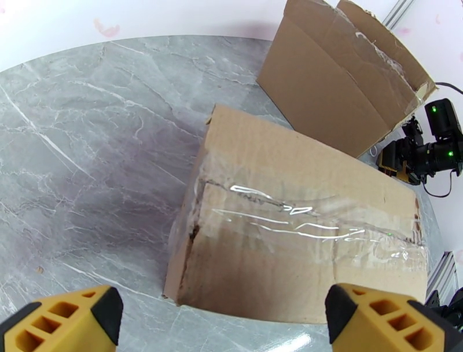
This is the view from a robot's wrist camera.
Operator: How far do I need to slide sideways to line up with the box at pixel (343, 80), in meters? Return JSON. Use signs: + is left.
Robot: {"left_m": -0.157}
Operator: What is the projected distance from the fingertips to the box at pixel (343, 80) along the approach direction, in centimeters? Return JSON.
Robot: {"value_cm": 24.9}
